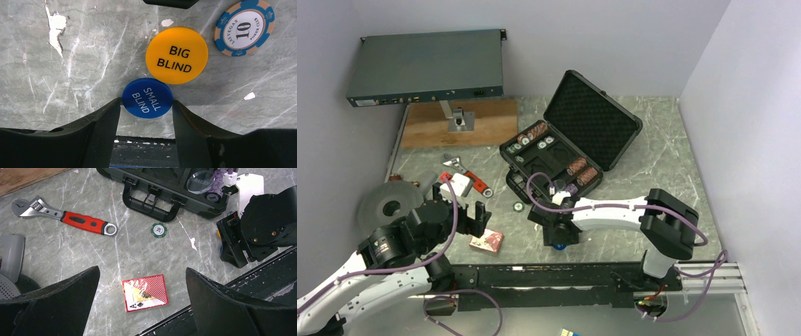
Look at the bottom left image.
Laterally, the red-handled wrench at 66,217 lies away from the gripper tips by 187 millimetres left.
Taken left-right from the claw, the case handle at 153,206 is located 16 millimetres right.
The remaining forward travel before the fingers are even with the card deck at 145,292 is 56 millimetres.
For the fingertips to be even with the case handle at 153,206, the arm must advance 231 millimetres.
